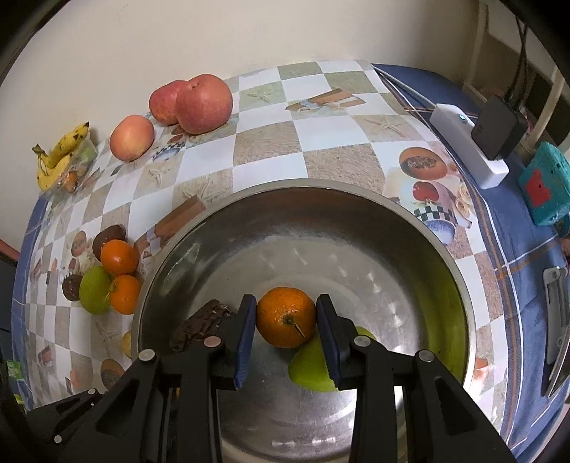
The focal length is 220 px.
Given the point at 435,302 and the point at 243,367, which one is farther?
the point at 435,302

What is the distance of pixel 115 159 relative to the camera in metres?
0.28

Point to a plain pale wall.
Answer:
(107, 53)

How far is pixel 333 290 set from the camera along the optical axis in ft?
0.49

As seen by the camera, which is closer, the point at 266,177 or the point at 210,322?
the point at 210,322

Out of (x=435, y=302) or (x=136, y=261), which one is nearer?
(x=435, y=302)

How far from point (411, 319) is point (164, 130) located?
40.1 centimetres

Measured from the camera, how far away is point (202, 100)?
0.20 m

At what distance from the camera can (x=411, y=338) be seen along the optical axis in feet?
0.41

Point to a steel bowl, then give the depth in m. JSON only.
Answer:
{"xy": [356, 228], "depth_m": 0.151}

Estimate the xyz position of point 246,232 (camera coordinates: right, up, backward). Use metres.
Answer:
(-0.029, 0.009, -0.165)

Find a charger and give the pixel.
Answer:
[498,129]

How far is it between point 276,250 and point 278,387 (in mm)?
102

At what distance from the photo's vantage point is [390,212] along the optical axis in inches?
5.24

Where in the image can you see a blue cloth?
(517, 267)

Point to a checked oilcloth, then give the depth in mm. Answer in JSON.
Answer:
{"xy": [267, 150], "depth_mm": 199}

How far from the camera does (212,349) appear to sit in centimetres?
7.4

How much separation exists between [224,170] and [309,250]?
0.376 ft

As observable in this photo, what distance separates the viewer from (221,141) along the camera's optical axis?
0.737ft

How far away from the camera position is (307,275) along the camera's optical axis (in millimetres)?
158

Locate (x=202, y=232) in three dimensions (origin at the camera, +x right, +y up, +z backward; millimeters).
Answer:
(-60, 9, -154)

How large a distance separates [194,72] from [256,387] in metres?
0.46
